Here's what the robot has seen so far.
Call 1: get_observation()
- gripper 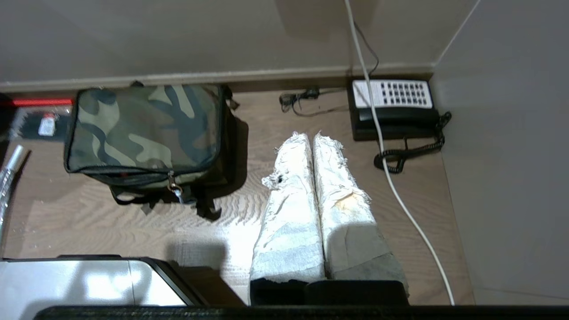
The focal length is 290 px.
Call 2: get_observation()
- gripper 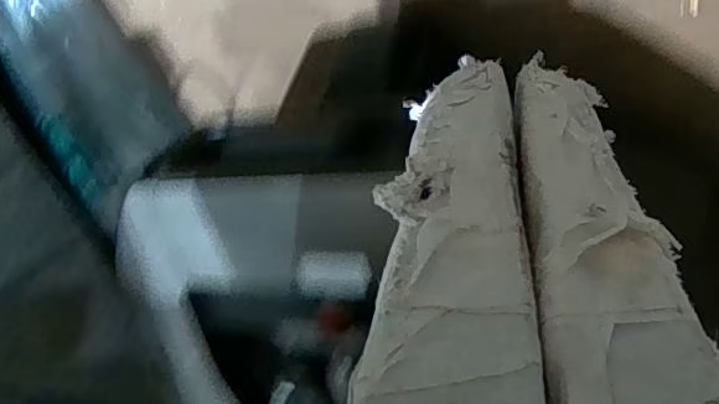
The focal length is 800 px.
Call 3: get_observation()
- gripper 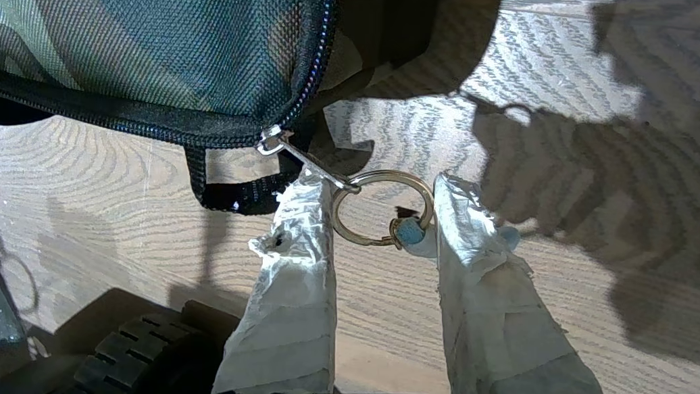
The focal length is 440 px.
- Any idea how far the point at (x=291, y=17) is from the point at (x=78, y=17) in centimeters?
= 7.4
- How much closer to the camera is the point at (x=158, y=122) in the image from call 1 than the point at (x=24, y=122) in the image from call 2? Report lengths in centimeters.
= 30.4
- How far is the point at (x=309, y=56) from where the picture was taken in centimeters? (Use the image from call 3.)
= 13.0
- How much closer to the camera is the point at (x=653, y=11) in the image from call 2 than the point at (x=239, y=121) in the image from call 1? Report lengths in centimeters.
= 19.3
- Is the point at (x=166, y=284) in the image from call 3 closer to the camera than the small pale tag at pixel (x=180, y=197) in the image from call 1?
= Yes
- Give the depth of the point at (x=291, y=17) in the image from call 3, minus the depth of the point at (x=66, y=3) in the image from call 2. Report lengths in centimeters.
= -70.8
